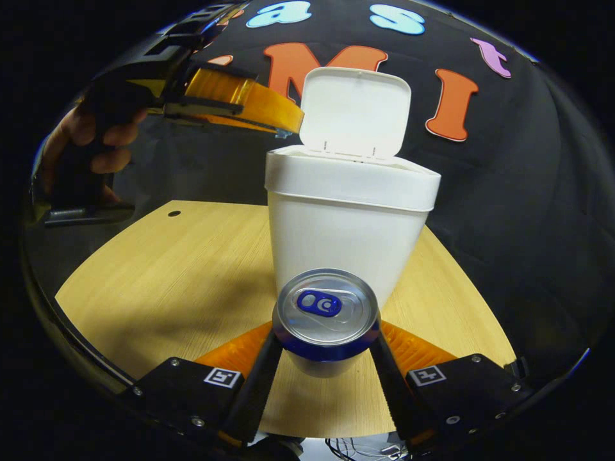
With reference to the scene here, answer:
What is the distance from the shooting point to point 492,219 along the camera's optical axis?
536 millimetres

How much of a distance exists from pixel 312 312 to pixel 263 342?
4.3 centimetres

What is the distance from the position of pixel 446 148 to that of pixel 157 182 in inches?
45.53

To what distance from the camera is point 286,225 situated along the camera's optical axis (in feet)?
0.810

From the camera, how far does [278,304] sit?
0.356ft

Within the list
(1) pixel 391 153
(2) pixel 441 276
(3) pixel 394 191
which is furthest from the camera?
(2) pixel 441 276

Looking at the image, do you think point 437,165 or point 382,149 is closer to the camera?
point 382,149

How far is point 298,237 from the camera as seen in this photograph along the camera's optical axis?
0.250m

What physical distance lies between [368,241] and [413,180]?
3.73 inches

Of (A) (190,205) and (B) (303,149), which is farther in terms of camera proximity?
(A) (190,205)

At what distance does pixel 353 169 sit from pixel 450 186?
0.599 meters

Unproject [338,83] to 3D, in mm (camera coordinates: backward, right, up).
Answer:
(-276, 49, 305)

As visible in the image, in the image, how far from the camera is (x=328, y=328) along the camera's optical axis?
0.096 m

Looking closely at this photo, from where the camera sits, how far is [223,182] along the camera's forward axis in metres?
0.745

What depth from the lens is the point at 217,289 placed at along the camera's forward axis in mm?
387

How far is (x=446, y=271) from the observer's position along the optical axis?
1.460 ft

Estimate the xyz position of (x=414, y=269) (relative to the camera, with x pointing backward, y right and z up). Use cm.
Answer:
(-45.5, 26.9, -11.2)

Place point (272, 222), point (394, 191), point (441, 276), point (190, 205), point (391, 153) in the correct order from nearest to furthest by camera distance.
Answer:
point (394, 191), point (272, 222), point (391, 153), point (441, 276), point (190, 205)

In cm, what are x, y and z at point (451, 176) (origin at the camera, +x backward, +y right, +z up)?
(-54.7, 48.7, 21.6)

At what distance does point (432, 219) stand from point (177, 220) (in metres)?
0.962

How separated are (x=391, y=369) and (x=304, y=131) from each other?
1.332ft

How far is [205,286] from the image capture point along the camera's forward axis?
38.9 cm

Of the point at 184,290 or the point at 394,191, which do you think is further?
the point at 184,290
